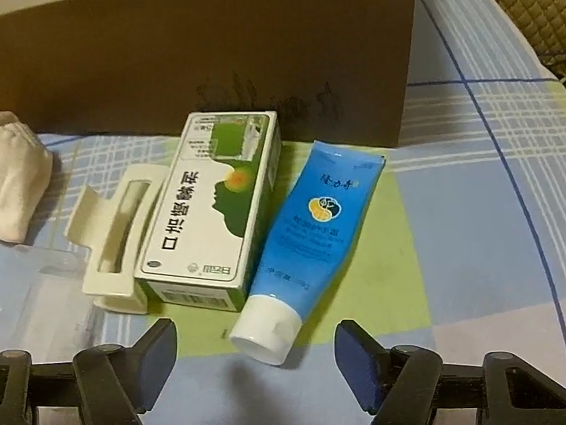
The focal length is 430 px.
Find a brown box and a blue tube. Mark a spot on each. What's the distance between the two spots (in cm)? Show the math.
Brown box: pixel (197, 44), depth ≈ 21.9 cm
Blue tube: pixel (307, 239), depth ≈ 22.1 cm
Offset in the image plane ≈ 12.0 cm
Depth offset = 22.1 - 21.9 = 0.2 cm
Total distance = √(offset in the image plane² + depth offset²) = √(12.0² + 0.2²) = 12.0 cm
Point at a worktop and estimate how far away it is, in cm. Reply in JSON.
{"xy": [488, 229], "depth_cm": 21.8}
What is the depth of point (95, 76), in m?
0.253
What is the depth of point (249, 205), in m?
0.216
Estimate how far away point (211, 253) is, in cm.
20.5
